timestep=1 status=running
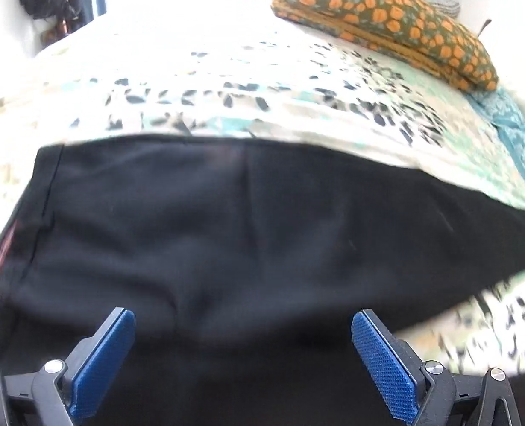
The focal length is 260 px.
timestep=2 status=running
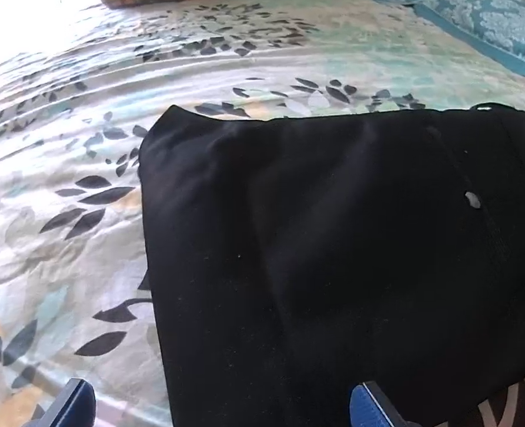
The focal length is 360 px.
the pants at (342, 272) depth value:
0.16 meters
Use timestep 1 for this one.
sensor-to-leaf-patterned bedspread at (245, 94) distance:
0.31 meters
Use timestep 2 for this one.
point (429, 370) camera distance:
0.14 meters
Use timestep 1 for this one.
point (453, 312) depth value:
0.18 meters
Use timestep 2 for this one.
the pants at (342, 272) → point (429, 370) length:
0.06 meters
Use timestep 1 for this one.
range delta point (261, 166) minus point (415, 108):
-0.26 meters
